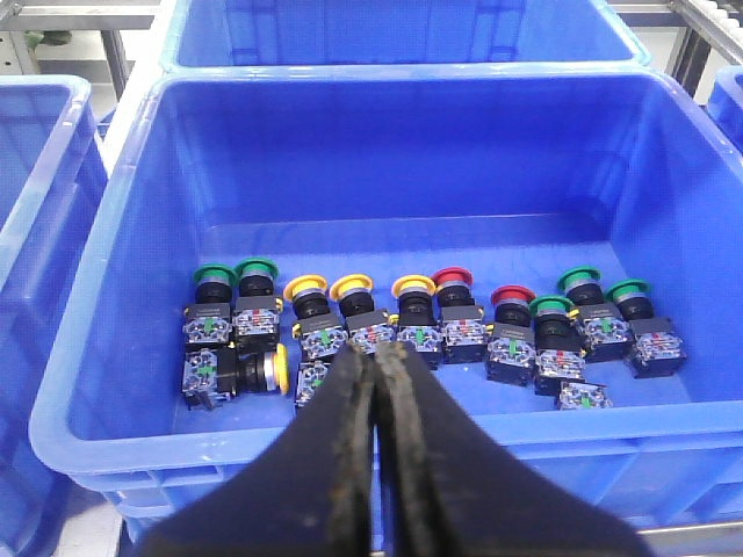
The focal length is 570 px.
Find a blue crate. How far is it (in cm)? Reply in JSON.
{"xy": [215, 34], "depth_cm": 63.8}
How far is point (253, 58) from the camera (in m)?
0.737
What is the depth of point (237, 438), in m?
0.251
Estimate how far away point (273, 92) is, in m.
0.459
